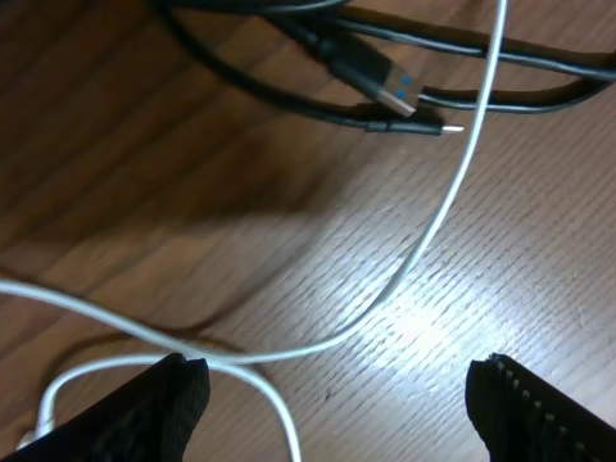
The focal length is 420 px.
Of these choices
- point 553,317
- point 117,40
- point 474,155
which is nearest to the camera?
point 117,40

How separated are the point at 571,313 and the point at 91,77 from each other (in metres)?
0.20

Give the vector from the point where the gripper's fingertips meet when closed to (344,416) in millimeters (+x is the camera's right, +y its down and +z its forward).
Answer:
(9, 42, 73)

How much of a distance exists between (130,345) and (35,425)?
4.4 cm

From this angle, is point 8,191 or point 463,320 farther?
point 463,320

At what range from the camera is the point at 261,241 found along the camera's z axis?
0.15m

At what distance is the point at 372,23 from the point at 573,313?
0.471 feet

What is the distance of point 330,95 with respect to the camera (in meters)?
0.14

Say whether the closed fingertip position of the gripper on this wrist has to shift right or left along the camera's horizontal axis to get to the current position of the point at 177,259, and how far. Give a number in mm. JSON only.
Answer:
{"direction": "left", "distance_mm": 50}

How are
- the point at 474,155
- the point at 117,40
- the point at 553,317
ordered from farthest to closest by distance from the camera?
the point at 553,317 > the point at 474,155 > the point at 117,40

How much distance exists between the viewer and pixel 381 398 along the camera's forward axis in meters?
0.17

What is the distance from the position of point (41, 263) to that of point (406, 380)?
0.14m

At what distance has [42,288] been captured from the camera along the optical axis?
14.3 cm

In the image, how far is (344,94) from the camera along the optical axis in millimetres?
138

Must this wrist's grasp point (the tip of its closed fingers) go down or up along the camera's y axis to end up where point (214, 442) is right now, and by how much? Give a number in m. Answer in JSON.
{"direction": "down", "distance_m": 0.048}

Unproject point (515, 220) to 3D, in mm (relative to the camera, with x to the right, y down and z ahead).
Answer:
(81, -4, 157)

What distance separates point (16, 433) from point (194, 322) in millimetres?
73

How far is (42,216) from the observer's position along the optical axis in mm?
137

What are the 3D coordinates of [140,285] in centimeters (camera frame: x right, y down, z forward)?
(-5.7, 1.9, 14.6)

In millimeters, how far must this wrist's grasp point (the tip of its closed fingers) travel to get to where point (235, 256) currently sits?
66

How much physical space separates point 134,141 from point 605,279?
191 mm

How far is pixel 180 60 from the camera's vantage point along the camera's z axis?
0.429 ft

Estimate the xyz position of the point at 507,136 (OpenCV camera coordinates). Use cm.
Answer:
(7.4, -3.5, 14.8)

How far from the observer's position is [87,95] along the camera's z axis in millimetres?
130

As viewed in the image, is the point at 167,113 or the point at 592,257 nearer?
the point at 167,113

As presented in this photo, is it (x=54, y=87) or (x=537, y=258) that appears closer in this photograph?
(x=54, y=87)

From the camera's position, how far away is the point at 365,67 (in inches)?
4.98
